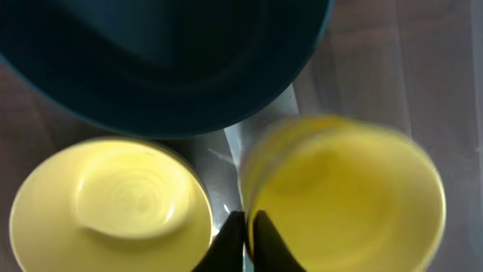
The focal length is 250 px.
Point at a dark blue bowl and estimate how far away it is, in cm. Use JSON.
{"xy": [167, 61], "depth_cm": 18.4}
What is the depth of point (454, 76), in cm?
25.6
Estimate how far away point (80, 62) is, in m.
0.148
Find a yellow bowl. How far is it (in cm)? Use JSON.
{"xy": [113, 204], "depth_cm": 19.6}
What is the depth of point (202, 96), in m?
0.171
